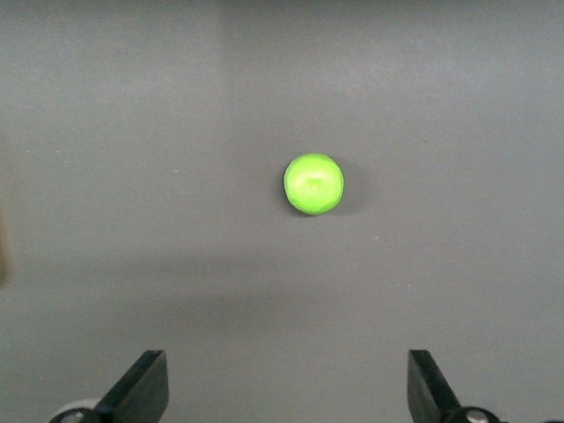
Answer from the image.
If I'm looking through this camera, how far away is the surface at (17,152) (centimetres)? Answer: About 59.0 cm
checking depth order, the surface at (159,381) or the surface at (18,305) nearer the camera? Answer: The surface at (159,381)
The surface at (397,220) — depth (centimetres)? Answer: About 56.4 cm
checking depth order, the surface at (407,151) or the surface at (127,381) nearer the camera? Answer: The surface at (127,381)
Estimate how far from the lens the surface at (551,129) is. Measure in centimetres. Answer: About 52.6 cm
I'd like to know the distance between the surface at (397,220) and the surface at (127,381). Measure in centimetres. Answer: About 48.5 cm
